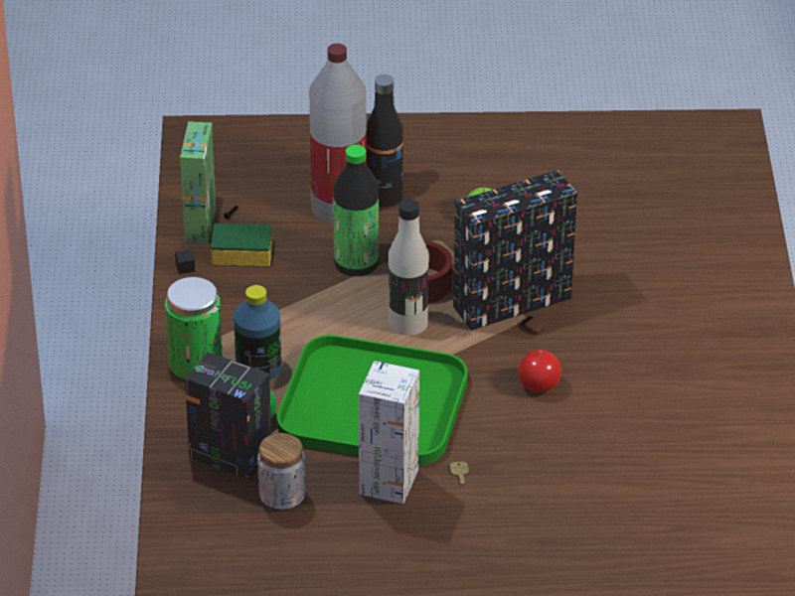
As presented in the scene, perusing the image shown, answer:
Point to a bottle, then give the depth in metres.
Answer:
(408,274), 4.490 metres

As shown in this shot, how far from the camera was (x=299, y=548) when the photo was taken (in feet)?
13.871

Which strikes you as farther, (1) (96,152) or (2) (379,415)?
(1) (96,152)

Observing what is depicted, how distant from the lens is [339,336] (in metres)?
4.537

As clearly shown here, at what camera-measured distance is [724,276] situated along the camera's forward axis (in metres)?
4.678

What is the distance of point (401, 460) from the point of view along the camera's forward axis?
424.0 centimetres

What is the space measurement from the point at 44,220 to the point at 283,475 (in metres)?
1.793

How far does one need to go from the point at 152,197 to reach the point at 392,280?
152.6cm

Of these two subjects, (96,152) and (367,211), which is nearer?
(367,211)

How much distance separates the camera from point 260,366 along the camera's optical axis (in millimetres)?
4467

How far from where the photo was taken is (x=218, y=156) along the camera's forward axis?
4.902 m

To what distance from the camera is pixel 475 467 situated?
14.284 ft

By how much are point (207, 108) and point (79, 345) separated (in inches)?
29.85

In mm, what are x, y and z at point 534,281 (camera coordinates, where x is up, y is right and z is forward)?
(25, 208, 4574)

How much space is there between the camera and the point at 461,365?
176.92 inches

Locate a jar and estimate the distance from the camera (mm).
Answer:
(192, 323), 4409 mm

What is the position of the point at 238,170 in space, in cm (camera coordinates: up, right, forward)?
(20.7, -25.9, 487.5)

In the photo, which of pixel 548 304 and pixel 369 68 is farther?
pixel 369 68

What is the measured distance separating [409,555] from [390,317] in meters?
0.485
